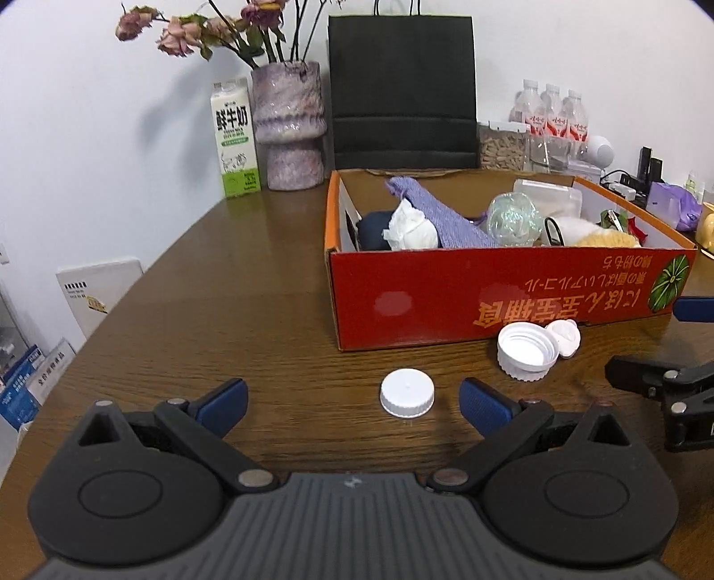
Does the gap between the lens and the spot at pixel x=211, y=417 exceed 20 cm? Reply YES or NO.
NO
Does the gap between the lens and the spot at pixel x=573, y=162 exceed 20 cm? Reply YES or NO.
YES
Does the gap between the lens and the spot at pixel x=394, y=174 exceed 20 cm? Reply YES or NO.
YES
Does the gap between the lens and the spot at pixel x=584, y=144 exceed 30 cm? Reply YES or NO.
YES
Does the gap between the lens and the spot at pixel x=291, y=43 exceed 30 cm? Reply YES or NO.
YES
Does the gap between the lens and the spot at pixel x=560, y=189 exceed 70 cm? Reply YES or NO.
NO
